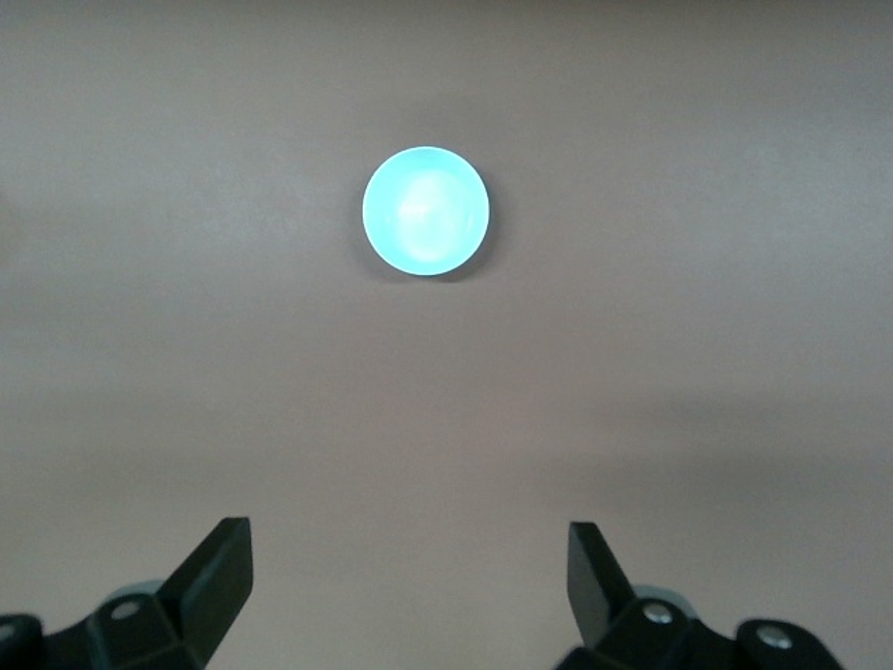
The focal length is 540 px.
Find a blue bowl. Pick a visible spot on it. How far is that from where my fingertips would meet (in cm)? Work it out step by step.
Where the fingertips would meet: at (414, 533), depth ≈ 16.4 cm
Blue bowl: at (426, 205), depth ≈ 54.5 cm
Ahead = object depth − fingertip depth = 54.5 − 16.4 = 38.1 cm
Right of the fingertips ≈ -1.3 cm
Down from the fingertips ≈ -19.2 cm
Total distance = √(ahead² + right² + down²) = √(38.1² + (-1.3)² + (-19.2)²) = 42.7 cm
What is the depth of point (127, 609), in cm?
10.5
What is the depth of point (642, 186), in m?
0.54
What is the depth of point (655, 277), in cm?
54.5
